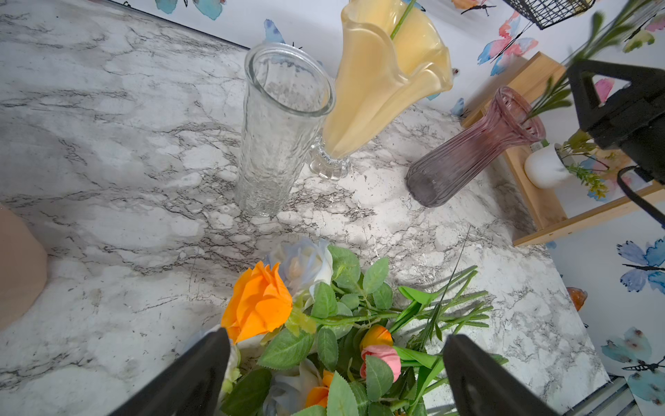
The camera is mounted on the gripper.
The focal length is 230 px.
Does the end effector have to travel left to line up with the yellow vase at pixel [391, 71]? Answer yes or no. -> No.
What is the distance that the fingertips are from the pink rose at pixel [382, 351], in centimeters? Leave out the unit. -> 18.5
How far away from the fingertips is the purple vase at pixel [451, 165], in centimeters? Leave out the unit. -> 38.5
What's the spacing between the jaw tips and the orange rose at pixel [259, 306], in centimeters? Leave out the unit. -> 11.9
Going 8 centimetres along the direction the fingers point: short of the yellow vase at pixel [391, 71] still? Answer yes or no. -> Yes.
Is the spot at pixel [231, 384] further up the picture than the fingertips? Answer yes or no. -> No.
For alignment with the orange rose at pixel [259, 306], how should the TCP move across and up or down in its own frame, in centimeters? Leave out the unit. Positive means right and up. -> -6.3, -6.5
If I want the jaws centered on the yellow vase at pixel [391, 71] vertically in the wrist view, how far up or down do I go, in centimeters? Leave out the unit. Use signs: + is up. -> +9.9
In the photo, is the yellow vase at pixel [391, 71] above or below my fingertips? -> Above.
